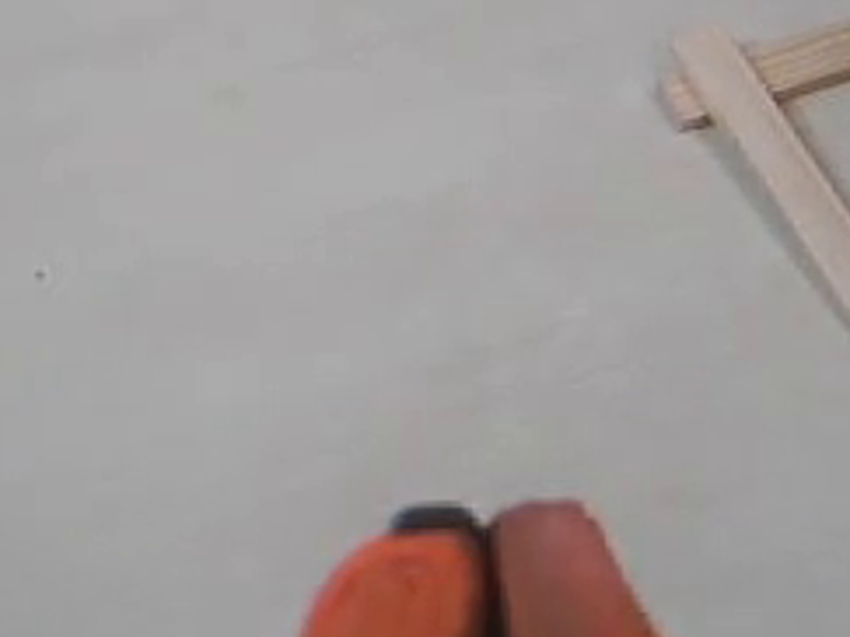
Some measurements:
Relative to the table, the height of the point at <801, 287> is 0.0 cm.
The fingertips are 29.1 cm off the table.
